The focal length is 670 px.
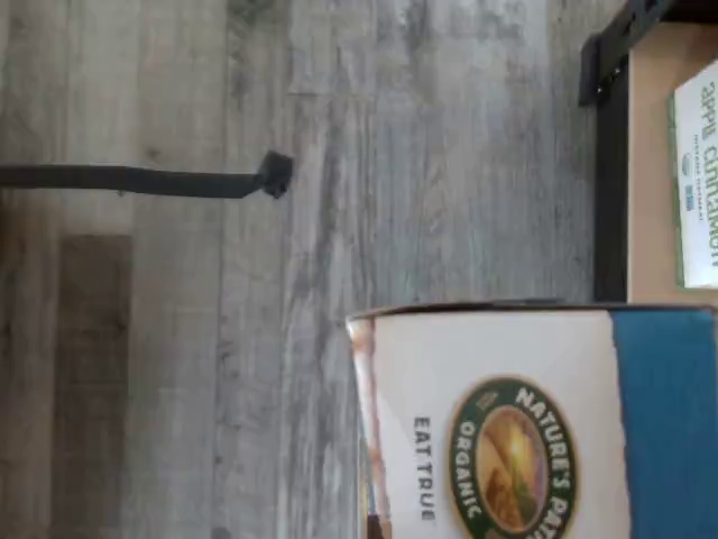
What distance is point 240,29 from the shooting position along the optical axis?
0.53m

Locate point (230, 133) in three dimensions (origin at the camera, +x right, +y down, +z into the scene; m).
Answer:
(-0.106, -0.114, 0.519)

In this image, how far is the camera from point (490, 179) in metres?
0.51

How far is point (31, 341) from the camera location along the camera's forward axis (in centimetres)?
50.8

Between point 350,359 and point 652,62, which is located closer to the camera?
point 652,62

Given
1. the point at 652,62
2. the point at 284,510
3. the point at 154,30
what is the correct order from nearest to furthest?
the point at 652,62 < the point at 284,510 < the point at 154,30

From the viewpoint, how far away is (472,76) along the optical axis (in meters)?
0.52

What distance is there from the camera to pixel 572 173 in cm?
51.5

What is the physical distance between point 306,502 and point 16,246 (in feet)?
0.95

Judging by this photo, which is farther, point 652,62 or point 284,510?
point 284,510

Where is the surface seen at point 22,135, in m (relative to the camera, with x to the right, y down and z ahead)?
(-0.265, -0.112, 0.522)

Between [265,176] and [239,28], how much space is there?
4.65 inches

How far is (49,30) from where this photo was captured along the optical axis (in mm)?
527

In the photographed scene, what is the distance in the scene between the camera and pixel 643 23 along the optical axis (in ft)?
1.34

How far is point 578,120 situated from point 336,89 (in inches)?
7.35

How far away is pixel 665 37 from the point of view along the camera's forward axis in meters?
0.44

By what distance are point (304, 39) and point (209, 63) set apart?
0.08 meters

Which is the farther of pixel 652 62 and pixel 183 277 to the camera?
pixel 183 277

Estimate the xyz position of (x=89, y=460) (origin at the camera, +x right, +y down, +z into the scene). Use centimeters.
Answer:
(-20.5, 13.1, 50.0)

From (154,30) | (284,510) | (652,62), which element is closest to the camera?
(652,62)

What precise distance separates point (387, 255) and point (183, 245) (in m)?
0.15

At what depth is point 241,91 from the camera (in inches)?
20.55

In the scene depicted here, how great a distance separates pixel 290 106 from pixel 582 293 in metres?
0.26
